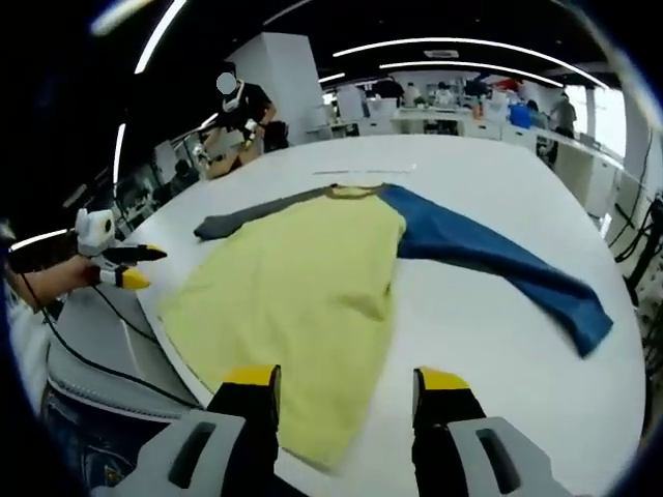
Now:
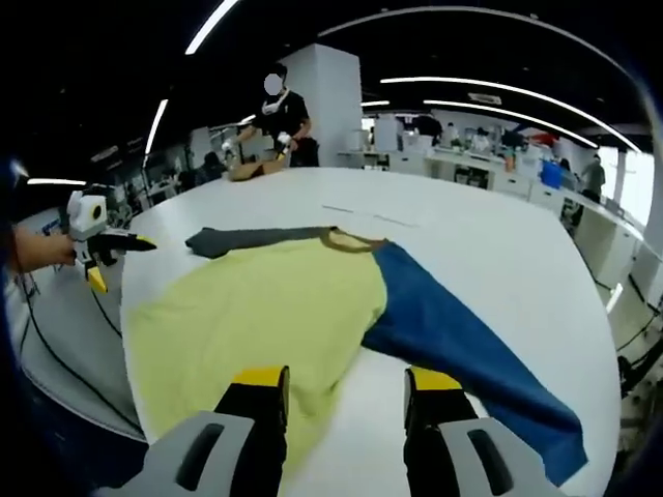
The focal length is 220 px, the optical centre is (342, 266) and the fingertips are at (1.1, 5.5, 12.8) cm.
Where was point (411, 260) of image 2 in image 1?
[413, 194]
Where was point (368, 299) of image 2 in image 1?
[388, 225]
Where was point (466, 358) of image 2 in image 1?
[483, 249]
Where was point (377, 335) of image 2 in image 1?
[407, 247]
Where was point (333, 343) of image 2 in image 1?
[371, 260]
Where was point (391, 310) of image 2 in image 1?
[410, 229]
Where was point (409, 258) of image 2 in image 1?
[410, 193]
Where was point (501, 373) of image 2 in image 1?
[514, 256]
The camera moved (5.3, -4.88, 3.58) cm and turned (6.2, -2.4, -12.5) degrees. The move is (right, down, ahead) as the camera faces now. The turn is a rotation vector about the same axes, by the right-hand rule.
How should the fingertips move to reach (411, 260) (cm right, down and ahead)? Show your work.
In image 1: (413, 194)
Lens distortion: too large to triangulate
Depth by eye: about 33.3 cm
Right of the camera: about 10.8 cm
Down from the camera: about -0.9 cm
Offset = (right, down, depth) - fingertips = (10.8, -0.9, 33.3) - (1.1, 5.5, 12.8) = (9.7, -6.4, 20.5) cm
Between the fingers? no
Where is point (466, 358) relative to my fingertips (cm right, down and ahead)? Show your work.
In image 1: (483, 249)
Lens distortion: too large to triangulate
Depth by eye: about 17.8 cm
Right of the camera: about 12.2 cm
Down from the camera: about 9.1 cm
Offset = (right, down, depth) - fingertips = (12.2, 9.1, 17.8) - (1.1, 5.5, 12.8) = (11.1, 3.6, 5.0) cm
Between the fingers? no
